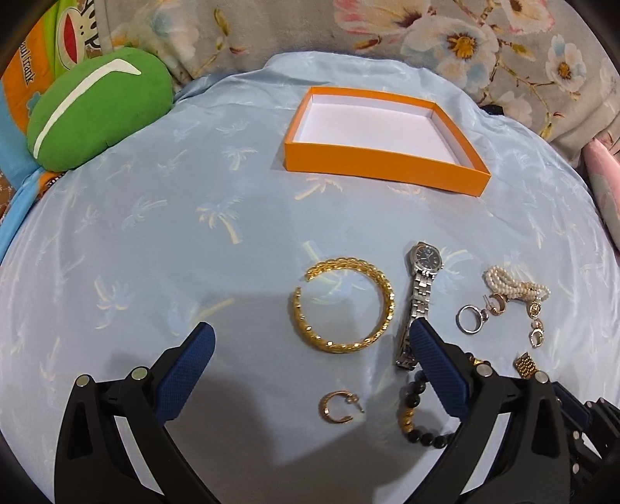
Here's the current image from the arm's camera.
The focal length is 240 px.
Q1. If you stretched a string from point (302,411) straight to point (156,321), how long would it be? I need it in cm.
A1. Estimated: 9.9 cm.

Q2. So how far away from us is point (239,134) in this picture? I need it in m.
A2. Approximately 0.267 m.

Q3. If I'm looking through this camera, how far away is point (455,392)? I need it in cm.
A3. Around 6.0 cm.

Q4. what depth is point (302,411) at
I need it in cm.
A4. Estimated at 9.6 cm.

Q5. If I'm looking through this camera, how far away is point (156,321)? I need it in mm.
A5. I'd say 119 mm.

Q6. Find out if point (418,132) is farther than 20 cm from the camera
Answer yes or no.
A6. yes

